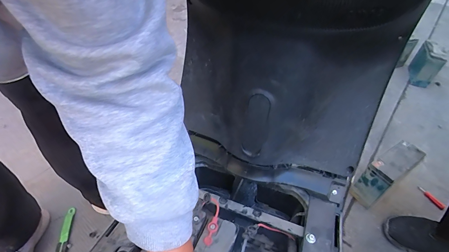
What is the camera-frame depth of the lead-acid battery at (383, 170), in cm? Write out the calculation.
Edges: (356, 198), (414, 145)
Real size parallel to the image plane ≈ 24.7 cm
Apparent size = √((414 - 356)² + (198 - 145)²) = 79 px
Focal length ≈ 250 px
Distance from the camera = focal length × real size / apparent size = 250 × 24.7 / 79 = 78.2 cm
